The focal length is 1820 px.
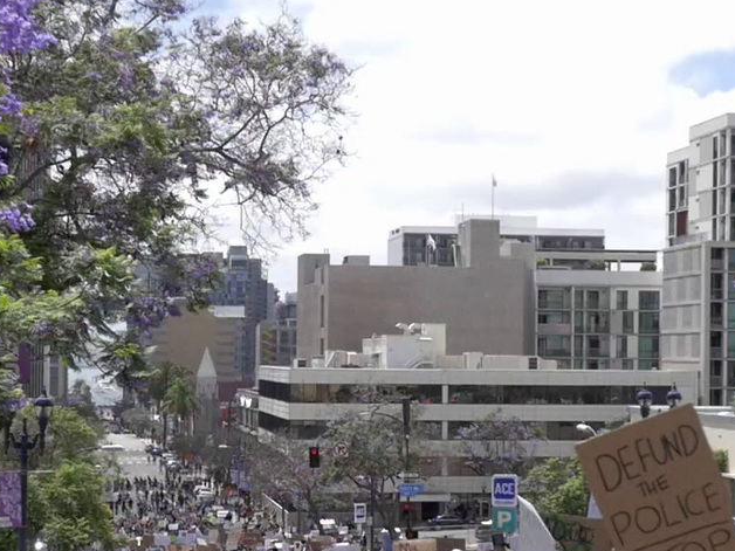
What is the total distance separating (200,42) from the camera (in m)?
24.3

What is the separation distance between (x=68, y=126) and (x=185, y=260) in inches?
101

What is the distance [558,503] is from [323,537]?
42.3 ft

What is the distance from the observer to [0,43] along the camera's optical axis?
12.5m

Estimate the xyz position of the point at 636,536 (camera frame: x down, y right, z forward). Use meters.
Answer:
(0.78, 0.80, 5.43)

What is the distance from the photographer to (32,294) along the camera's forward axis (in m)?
19.1

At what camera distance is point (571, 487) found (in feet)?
236

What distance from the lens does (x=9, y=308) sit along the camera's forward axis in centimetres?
1736

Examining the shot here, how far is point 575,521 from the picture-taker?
20593mm

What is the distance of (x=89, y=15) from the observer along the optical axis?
77.7ft

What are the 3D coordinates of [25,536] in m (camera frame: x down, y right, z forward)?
(5.04, -6.61, 34.87)

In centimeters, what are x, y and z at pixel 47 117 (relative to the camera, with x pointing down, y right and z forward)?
(-179, -364, 2074)

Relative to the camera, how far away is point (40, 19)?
72.7 feet

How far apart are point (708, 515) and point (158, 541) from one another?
6792 centimetres

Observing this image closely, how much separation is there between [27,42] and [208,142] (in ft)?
36.7

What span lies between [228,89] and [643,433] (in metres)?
19.1

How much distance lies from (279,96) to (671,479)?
63.7ft

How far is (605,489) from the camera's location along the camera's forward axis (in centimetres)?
549
